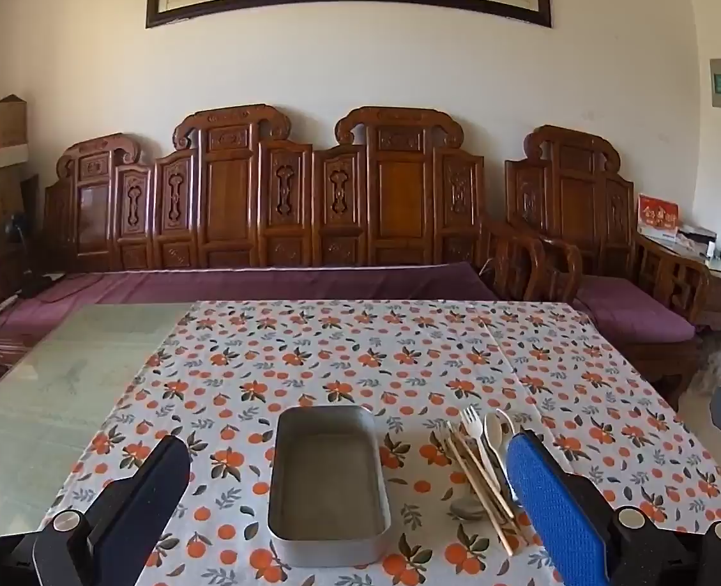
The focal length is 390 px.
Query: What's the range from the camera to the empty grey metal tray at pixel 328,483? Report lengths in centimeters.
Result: roughly 43.2 centimeters
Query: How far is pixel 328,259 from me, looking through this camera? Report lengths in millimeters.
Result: roughly 1561 millimeters
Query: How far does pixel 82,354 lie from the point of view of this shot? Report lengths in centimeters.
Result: roughly 68.0 centimeters
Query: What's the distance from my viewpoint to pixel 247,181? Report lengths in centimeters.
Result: roughly 151.3 centimeters
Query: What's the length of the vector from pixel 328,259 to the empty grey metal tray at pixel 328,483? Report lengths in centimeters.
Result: roughly 118.9 centimeters
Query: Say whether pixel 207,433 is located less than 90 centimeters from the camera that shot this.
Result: yep
